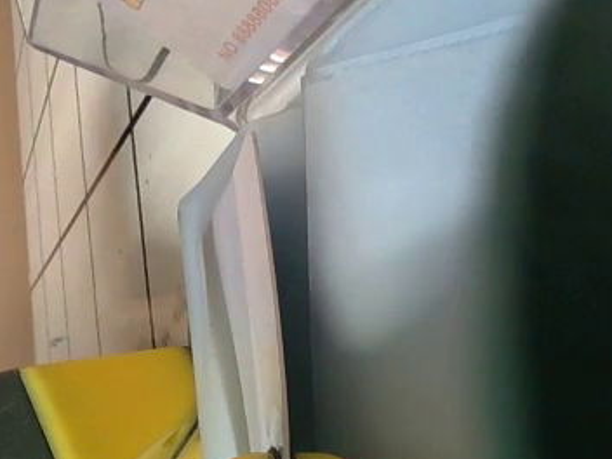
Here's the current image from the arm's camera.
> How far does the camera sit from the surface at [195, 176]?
About 18.5 cm.
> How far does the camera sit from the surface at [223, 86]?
About 13.6 cm.
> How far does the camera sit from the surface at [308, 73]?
About 10.8 cm.
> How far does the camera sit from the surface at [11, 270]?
About 66.5 cm.
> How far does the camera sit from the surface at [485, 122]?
About 7.7 cm.
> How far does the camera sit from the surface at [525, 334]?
About 7.3 cm.
